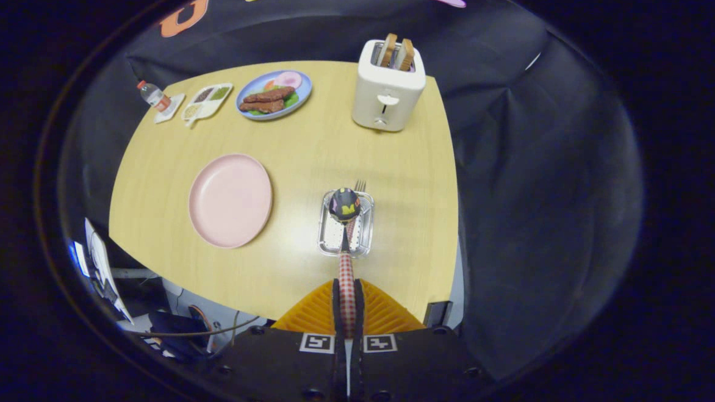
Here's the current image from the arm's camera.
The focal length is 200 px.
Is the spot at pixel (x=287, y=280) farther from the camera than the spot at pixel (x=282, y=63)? No.
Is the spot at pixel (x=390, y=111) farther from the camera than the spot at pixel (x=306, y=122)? No.
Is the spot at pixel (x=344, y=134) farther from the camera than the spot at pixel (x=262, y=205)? Yes.
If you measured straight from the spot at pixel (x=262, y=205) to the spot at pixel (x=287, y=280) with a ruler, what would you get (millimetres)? 166
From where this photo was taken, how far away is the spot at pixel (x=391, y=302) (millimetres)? 104
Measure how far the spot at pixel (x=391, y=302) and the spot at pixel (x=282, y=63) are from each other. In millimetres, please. 732
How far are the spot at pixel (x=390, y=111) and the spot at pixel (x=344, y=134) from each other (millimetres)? 120
